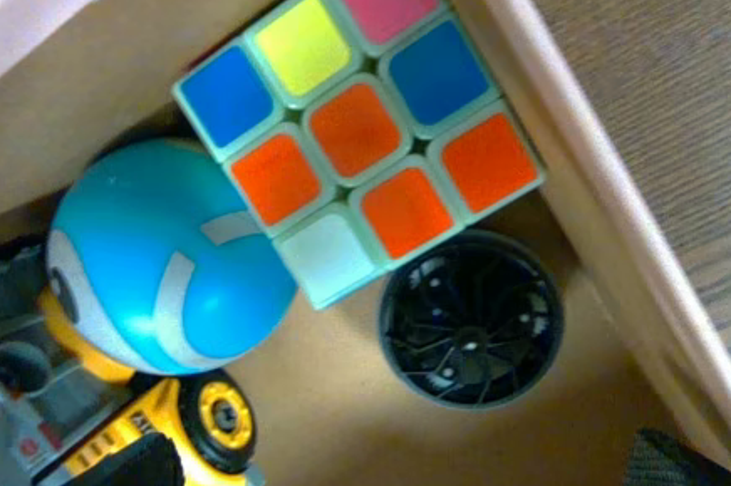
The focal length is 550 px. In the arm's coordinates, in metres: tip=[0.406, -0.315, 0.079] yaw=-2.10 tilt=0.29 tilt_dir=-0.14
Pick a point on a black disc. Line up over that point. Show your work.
Black disc: pixel (470, 309)
Where the gripper would land: (429, 350)
Gap right in the picture: about 0.010 m
Gap up in the picture: about 0.012 m
Picture right, in the arm's axes = (cos(yaw), sin(yaw)) = (cos(-2.10), sin(-2.10)) = (-0.505, -0.863)
Picture up, in the arm's axes = (-sin(yaw), cos(yaw)) = (0.863, -0.505)
Move = gap right * picture right + gap up * picture up = 0.010 * (-0.505, -0.863) + 0.012 * (0.863, -0.505) = (0.005, -0.015) m
New position = tip + move = (0.406, -0.315) + (0.005, -0.015) = (0.411, -0.330) m
Length of the move = sqrt(0.005^2 + (-0.015)^2) = 0.016 m
Lined up to begin with (within 0.02 m)? 0.016 < 0.02, so yes
